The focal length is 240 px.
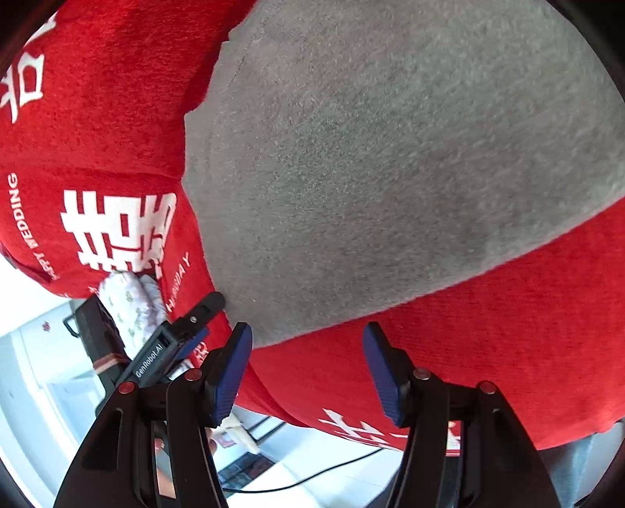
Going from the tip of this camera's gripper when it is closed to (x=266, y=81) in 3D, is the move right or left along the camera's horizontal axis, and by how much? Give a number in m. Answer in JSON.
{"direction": "left", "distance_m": 0.026}

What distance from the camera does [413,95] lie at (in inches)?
2.62

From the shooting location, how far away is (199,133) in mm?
187

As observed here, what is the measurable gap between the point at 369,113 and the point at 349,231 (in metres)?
0.054

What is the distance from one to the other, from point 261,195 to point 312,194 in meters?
0.042

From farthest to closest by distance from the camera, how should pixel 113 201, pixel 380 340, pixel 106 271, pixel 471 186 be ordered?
pixel 106 271, pixel 113 201, pixel 380 340, pixel 471 186

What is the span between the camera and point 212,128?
0.169m

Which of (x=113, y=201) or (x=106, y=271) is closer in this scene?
(x=113, y=201)

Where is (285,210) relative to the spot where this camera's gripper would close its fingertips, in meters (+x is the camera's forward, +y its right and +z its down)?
(0.002, -0.013, -0.067)

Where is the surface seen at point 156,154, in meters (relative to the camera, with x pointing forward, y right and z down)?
(0.310, -0.249, -0.183)

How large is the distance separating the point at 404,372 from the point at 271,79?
0.537ft

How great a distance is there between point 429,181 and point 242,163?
0.394 feet

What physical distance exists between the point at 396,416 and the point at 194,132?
0.266 m

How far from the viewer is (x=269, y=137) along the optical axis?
0.406ft

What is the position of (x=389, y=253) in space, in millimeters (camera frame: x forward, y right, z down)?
(96, 34, -5)

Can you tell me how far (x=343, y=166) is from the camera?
0.099 metres

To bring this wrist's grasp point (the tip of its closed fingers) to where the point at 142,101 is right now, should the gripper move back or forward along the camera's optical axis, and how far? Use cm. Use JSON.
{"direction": "forward", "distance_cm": 7.3}

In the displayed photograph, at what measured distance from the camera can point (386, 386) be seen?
0.078 metres

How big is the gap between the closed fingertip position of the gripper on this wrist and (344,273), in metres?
0.039

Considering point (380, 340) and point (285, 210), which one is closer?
point (380, 340)

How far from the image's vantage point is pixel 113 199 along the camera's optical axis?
1.120 feet

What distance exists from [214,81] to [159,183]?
0.291 metres

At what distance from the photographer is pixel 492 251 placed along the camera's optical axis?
6.4cm

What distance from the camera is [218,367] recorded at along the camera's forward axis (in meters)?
0.081

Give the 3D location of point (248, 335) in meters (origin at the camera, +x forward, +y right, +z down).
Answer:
(0.114, -0.029, 0.035)

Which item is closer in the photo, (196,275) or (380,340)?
(380,340)

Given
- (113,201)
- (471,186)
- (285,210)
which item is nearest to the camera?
(471,186)
